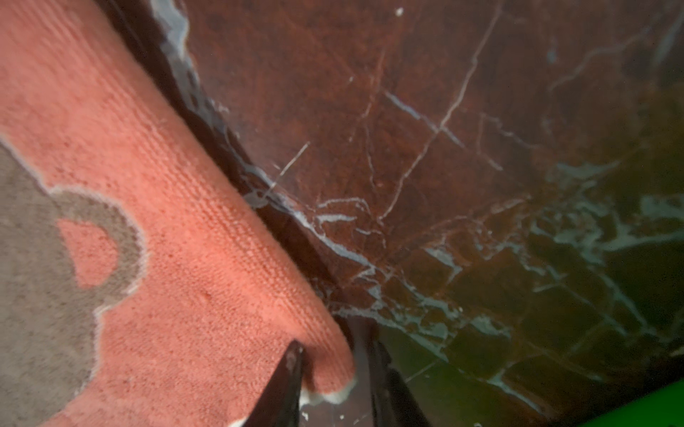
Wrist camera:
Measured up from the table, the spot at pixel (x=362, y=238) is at 0.000 m.
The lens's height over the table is 0.077 m.
